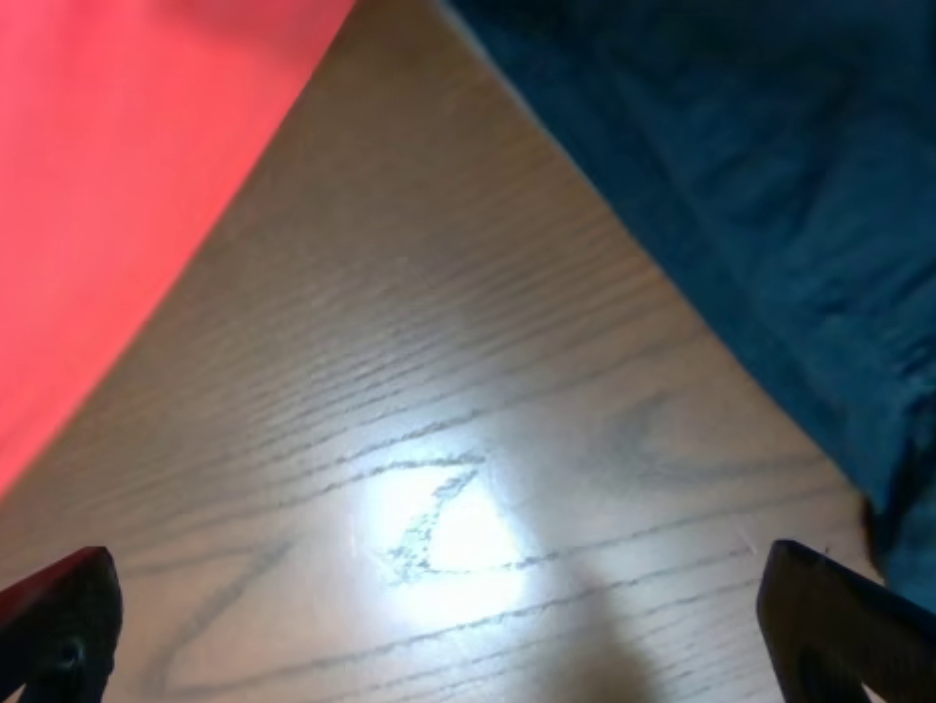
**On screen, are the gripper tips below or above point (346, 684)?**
Above.

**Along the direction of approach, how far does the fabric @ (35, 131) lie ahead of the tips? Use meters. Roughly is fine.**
0.17m.

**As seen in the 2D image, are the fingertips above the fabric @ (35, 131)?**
No.

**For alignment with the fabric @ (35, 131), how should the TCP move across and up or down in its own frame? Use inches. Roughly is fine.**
Left: 6in, then up: 2in.

